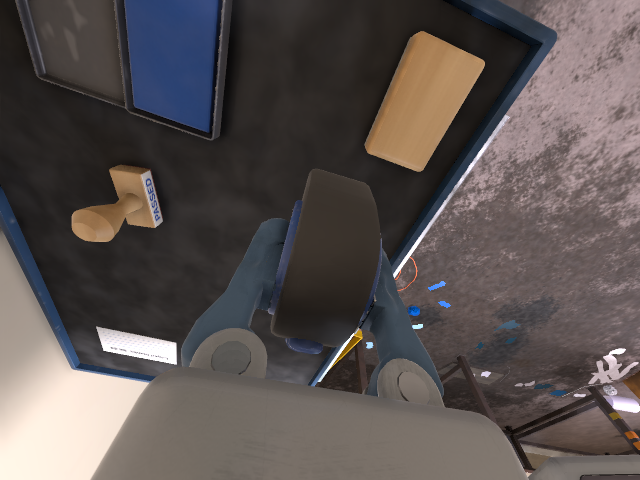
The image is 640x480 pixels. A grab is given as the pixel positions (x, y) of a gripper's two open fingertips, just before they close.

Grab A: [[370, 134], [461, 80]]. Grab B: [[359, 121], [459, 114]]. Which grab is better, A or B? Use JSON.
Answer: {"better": "B", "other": "too_narrow"}

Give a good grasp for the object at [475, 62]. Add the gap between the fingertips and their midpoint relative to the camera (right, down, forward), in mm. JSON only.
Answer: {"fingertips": [[371, 91], [453, 125]], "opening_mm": 78, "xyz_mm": [79, -110, 200]}

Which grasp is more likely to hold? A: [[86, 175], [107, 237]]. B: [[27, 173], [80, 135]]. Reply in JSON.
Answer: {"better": "A", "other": "misses"}

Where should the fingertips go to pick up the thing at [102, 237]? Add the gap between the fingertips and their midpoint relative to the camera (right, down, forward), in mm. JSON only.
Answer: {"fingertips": [[66, 193], [154, 232]], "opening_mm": 74, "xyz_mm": [-189, -24, 216]}

